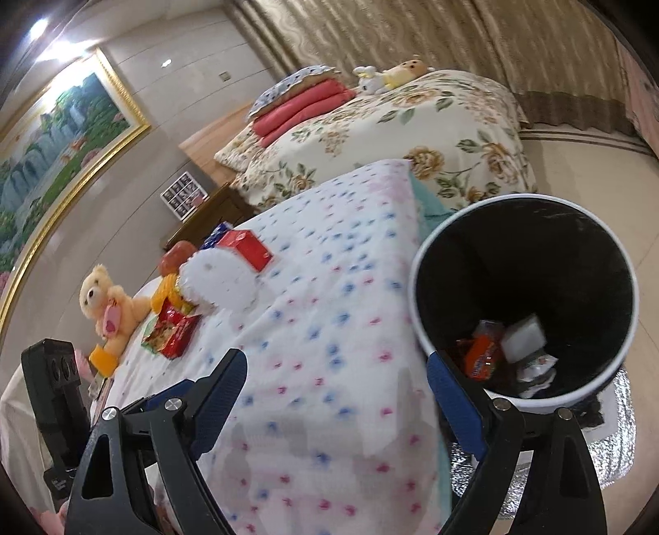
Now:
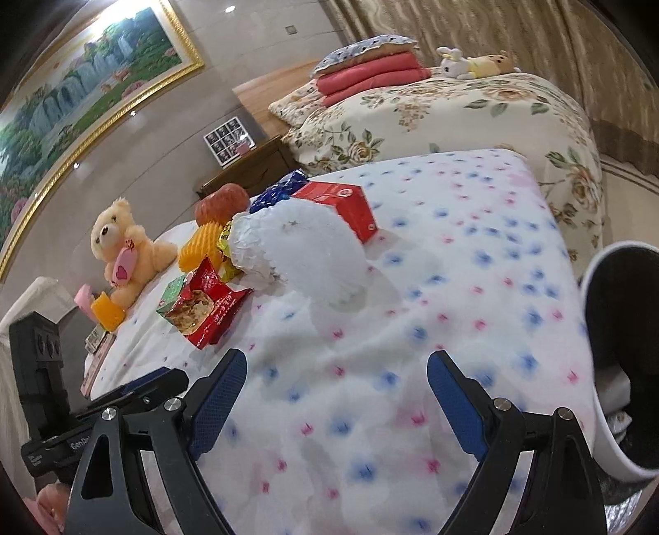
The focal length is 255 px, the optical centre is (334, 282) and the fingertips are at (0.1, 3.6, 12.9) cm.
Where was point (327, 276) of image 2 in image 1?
[236, 295]
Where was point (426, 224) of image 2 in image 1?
[300, 243]
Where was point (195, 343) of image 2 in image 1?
[166, 355]
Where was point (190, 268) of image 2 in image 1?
[159, 309]
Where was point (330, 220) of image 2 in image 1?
[225, 259]
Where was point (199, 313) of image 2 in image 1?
[167, 335]
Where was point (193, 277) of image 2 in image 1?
[160, 313]
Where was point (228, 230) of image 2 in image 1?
[179, 277]
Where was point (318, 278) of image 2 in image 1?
[232, 297]
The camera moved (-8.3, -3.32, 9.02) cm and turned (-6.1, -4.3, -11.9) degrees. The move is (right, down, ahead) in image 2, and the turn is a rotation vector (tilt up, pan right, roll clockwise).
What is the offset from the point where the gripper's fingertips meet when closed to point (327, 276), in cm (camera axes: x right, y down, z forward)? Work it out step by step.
Same point in image 1: (236, 295)
Lens distortion: too large to triangulate
Depth by eye ~ 17.0 cm
Right of the camera = (x - centre x) * depth / focal length = (327 - 334) * 17.0 / 255 = -0.5 cm
Down from the camera = (y - centre y) * depth / focal length = (276 - 282) * 17.0 / 255 = -0.4 cm
Offset = (right, down, depth) - fingertips = (-0.5, -0.4, 17.0) - (0.1, 3.6, 12.9) = (-0.6, -4.0, 4.1) cm
Between the fingers? no
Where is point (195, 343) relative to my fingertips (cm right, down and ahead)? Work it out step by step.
Same point in image 1: (166, 355)
Lens distortion: large, but it has little effect on this depth
Corrected for the turn = (166, 355) rotated by (6.1, 4.3, 11.9) degrees = (187, 292)
Shift in y = 292 - 343 = -51 px
Pixels from centre = 292 - 282 = 10 px
Depth = (focal length * move down - pixels from centre * move ahead) / shift = (255 * (-3.32) - 10 * 9.02) / (-51) = (-846.6 - 90.2) / (-51) = -936.8 / (-51) = 18.4 cm
Right of the camera ~ -11.5 cm
Down from the camera ~ 5.0 cm
Offset = (right, down, depth) - fingertips = (-11.5, 5.0, 18.4) - (0.1, 3.6, 12.9) = (-11.6, 1.4, 5.5) cm
Between the fingers? no
